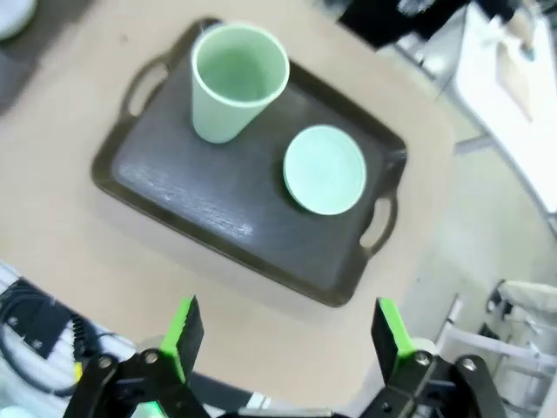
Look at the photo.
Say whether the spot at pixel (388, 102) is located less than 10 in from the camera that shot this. No
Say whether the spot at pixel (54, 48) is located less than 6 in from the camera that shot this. No
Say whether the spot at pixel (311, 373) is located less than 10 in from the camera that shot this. No
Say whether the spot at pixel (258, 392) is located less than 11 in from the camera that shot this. No
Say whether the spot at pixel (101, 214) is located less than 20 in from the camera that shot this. Yes
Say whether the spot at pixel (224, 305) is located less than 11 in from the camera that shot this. No
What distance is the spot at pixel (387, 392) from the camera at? 3.1 in
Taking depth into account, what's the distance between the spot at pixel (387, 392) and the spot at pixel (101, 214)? 15.2 in
